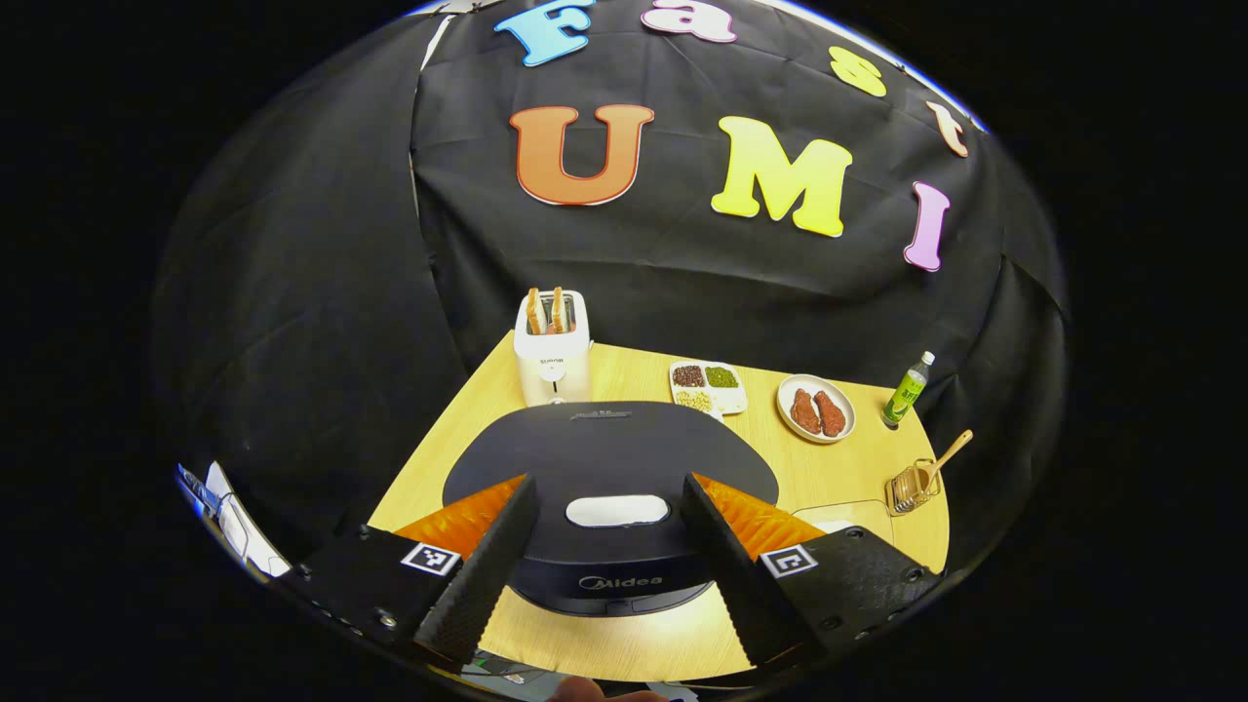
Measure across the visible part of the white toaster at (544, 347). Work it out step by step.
True span ~ 10.7 cm
Opposite edges: (515, 350), (591, 344)
Apparent span = sqrt((591 - 515)**2 + (350 - 344)**2) = 76 px
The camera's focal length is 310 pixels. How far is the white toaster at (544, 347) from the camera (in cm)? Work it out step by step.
Depth = focal length * true span / apparent span = 310 * 10.7 / 76 = 43.6 cm
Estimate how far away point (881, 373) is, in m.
0.673
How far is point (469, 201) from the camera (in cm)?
56.8
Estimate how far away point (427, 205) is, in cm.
56.3
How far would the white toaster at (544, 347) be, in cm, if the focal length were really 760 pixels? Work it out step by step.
Depth = focal length * true span / apparent span = 760 * 10.7 / 76 = 107.0 cm
